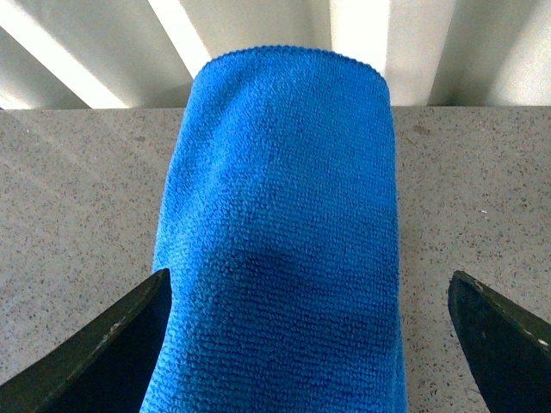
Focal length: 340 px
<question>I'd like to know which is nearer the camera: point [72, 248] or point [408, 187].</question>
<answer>point [408, 187]</answer>
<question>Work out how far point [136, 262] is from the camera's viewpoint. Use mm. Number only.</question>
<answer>307</answer>
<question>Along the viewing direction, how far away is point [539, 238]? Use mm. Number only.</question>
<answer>247</answer>
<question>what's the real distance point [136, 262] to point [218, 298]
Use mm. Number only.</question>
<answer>216</answer>
